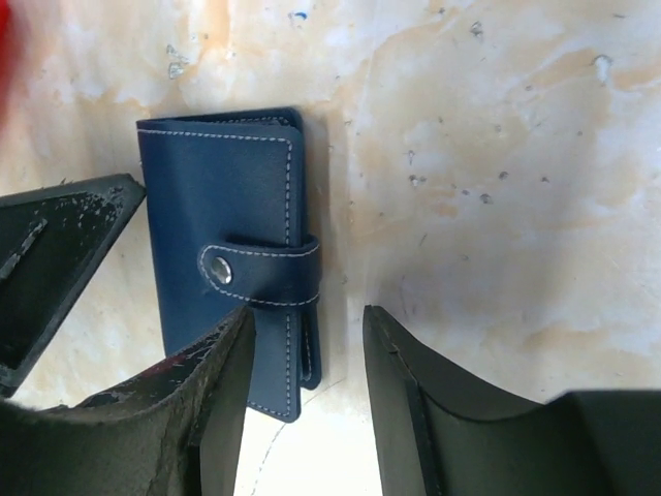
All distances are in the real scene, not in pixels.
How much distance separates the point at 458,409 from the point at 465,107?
83 mm

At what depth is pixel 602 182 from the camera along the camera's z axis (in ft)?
0.355

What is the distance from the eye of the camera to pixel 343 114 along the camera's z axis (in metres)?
0.137

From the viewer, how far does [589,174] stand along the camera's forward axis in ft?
0.358

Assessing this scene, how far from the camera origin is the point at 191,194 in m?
0.159

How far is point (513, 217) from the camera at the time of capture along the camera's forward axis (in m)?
0.121

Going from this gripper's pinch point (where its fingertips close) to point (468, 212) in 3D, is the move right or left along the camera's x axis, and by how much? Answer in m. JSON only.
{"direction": "right", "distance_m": 0.045}

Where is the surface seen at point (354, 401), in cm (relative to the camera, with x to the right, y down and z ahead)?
(0.9, 5.8, 16.8)

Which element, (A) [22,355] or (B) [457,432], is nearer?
(B) [457,432]

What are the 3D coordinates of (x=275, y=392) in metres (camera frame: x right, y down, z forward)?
(-0.020, 0.053, 0.163)

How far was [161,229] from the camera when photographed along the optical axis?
173mm

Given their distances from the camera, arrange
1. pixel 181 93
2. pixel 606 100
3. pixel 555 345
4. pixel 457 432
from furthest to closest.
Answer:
pixel 181 93
pixel 555 345
pixel 606 100
pixel 457 432

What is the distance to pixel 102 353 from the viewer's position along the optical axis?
25.7 centimetres

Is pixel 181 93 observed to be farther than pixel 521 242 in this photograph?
Yes

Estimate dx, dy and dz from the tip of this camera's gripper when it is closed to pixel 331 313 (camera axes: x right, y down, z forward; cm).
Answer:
(0.7, 0.2, 1.3)

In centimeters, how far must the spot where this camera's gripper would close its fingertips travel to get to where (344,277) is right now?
1.7

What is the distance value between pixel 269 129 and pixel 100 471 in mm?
108

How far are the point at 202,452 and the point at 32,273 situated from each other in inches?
4.50

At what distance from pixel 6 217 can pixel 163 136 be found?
0.060 meters

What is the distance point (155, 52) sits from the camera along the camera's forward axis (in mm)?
169

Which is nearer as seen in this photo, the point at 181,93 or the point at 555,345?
the point at 555,345

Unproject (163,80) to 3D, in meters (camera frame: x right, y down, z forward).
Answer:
(-0.064, -0.065, 0.171)

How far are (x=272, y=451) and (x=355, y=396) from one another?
63 mm

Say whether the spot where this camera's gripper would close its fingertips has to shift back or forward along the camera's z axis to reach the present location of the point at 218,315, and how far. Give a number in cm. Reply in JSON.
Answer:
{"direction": "forward", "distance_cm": 2.0}

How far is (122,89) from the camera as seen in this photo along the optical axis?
7.26 inches

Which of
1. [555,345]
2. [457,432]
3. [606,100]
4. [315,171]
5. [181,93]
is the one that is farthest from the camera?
[181,93]

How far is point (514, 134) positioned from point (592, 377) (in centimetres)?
6.9
